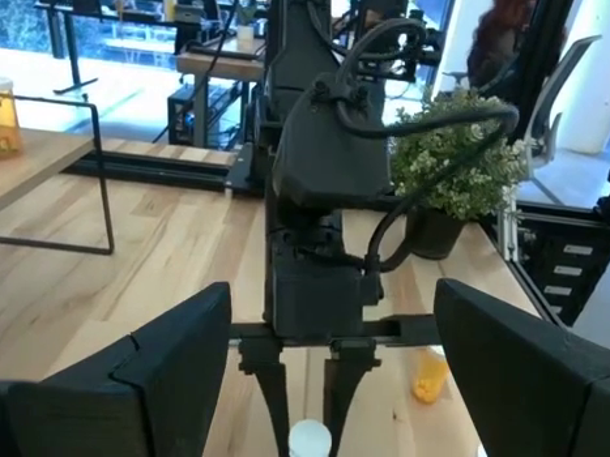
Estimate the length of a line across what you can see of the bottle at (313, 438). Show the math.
Physical size: about 2.6 cm
Edges: (289, 438), (331, 438)
Size in pixels = 331 - 289 = 42 px
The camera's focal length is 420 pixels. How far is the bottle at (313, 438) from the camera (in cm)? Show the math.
Distance = focal length * physical size / size in pixels = 420 * 2.6 / 42 = 26.0 cm
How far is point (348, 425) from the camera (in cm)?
34.5
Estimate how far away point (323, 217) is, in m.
0.289
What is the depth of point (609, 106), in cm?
375.1
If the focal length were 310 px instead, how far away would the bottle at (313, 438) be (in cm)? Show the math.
Distance = focal length * physical size / size in pixels = 310 * 2.6 / 42 = 19.2 cm
